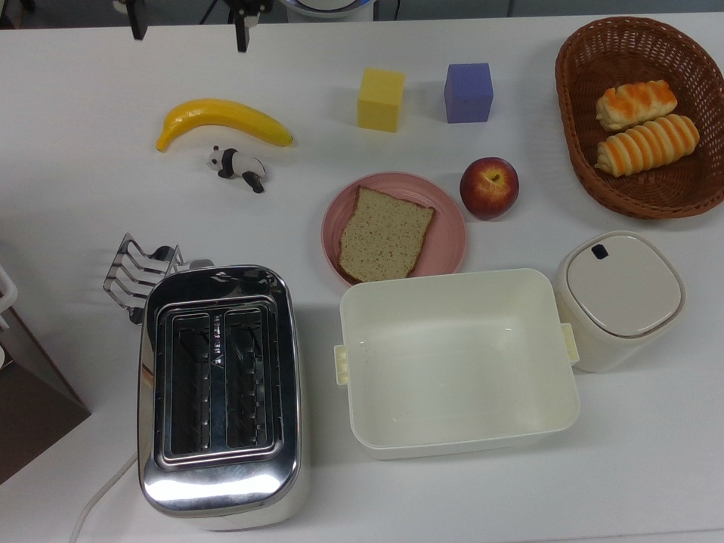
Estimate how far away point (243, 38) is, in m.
0.598
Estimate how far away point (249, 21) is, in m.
0.584
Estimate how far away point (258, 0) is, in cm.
56.2
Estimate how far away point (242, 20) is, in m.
0.585
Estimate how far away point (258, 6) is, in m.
0.566
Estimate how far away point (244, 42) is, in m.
0.602
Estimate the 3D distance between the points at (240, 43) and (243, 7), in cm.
3.8
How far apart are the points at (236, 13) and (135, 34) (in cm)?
9.9
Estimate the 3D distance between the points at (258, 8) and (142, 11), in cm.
11.3
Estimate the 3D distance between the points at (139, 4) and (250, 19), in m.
0.101
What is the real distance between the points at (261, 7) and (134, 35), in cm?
12.3
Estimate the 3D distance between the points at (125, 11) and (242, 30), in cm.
10.2
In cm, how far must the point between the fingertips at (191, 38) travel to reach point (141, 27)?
4.4
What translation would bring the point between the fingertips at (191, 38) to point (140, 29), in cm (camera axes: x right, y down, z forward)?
-4.2, -0.4, -1.3
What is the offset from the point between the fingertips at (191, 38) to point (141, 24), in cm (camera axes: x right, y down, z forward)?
-4.2, -1.0, -0.9
